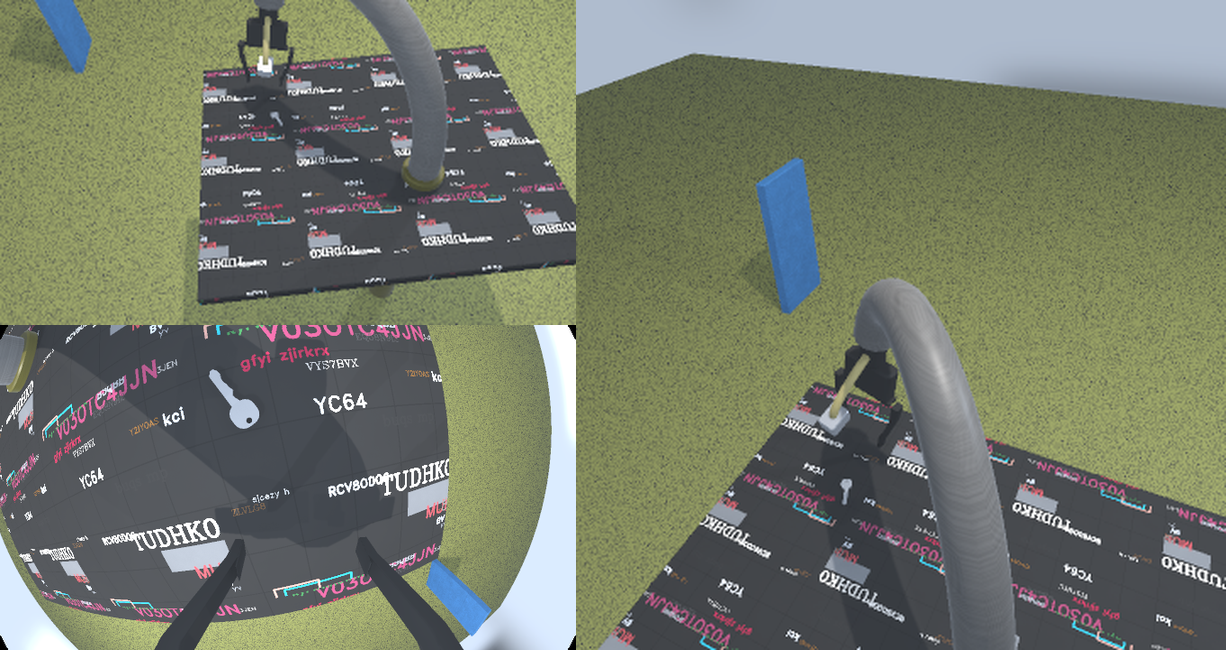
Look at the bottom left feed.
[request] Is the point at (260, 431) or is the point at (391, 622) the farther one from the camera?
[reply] The point at (391, 622) is the more distant one.
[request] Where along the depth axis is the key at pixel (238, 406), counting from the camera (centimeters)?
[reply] 12.1 centimetres.
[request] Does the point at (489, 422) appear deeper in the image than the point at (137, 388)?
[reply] yes
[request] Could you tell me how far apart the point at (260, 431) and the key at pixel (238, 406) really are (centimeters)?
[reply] Approximately 2.3 centimetres.
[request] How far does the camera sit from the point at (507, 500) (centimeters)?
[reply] It's about 111.5 centimetres away.
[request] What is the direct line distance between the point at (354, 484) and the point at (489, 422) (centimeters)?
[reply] Looks like 164.4 centimetres.
